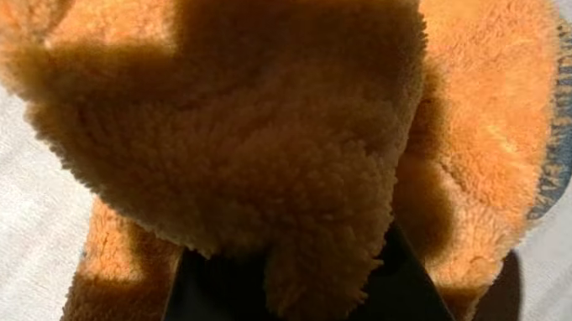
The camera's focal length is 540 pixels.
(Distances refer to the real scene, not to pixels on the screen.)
Between point x=12, y=217 and point x=559, y=220, the distance is fifteen centimetres.
Point x=553, y=247 lies at roughly sixteen centimetres from the camera.
The camera depth at point x=57, y=183 is fourteen centimetres.
Along the camera's viewing axis, point x=7, y=310 is fifteen centimetres out.
